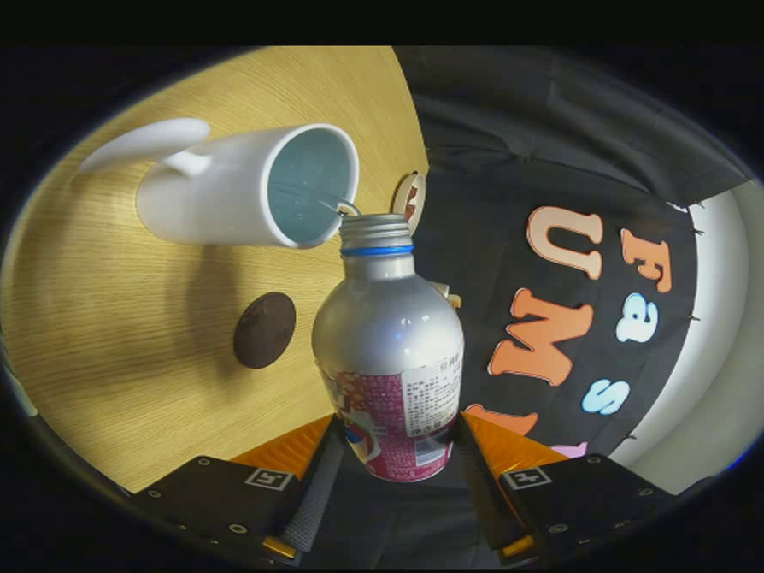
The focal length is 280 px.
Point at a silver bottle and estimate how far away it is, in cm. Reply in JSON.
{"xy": [390, 342], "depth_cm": 9.8}
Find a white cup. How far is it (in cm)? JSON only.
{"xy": [240, 187], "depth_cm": 8.6}
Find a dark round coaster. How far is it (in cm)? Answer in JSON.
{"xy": [263, 331], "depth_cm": 26.9}
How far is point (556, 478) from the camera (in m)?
0.06
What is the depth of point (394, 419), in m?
0.11
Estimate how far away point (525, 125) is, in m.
0.64
